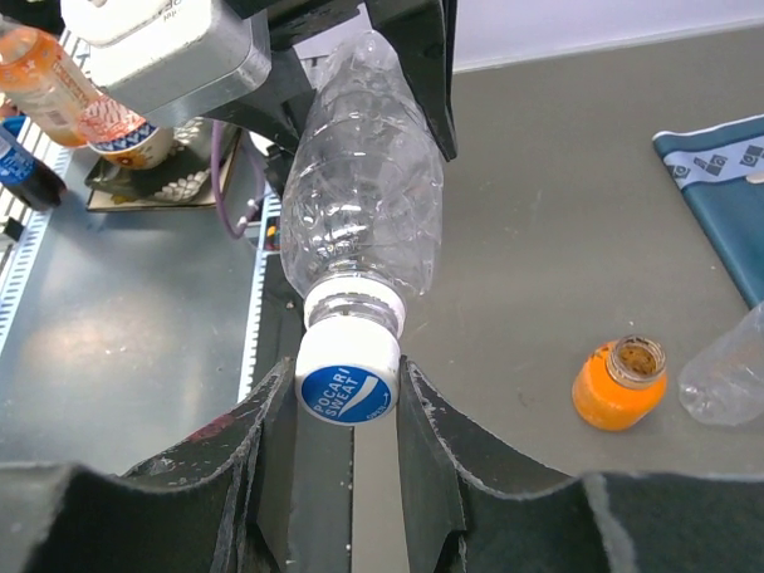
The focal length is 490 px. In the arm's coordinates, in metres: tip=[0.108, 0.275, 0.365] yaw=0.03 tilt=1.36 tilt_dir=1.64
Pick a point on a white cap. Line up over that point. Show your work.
White cap: at (348, 383)
Where the gripper would land: (349, 372)
Gap right in the image ~ 0.004 m
Gap up in the image ~ -0.010 m
Image right, in the arm's axes = (cos(yaw), sin(yaw)) = (cos(0.03), sin(0.03)) = (1.000, 0.030)
Image up, in the arm's axes = (-sin(yaw), cos(yaw)) = (-0.030, 1.000)
Move = gap right * image right + gap up * image up = 0.004 * (1.000, 0.030) + (-0.010) * (-0.030, 1.000) = (0.004, -0.010) m
Target = tip + move = (0.108, 0.275) + (0.004, -0.010) = (0.112, 0.265) m
Distance to move = sqrt(0.004**2 + (-0.010)**2) = 0.011 m
Lined up already (within 0.02 m)? 0.011 < 0.02, so yes
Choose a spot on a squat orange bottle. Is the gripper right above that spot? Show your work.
Squat orange bottle: at (616, 383)
Where the gripper would land: (349, 372)
Gap right in the image ~ 0.166 m
Gap up in the image ~ 0.073 m (as if seen from straight overhead; perspective puts the point's pixel below the landing spot)
Image right, in the arm's axes = (cos(yaw), sin(yaw)) = (cos(0.03), sin(0.03)) = (1.000, 0.030)
Image up, in the arm's axes = (-sin(yaw), cos(yaw)) = (-0.030, 1.000)
Move = gap right * image right + gap up * image up = 0.166 * (1.000, 0.030) + 0.073 * (-0.030, 1.000) = (0.164, 0.078) m
Target = tip + move = (0.108, 0.275) + (0.164, 0.078) = (0.272, 0.353) m
Distance to move = sqrt(0.164**2 + 0.078**2) = 0.182 m
Lined up (within 0.02 m)? 0.182 >= 0.02, so no
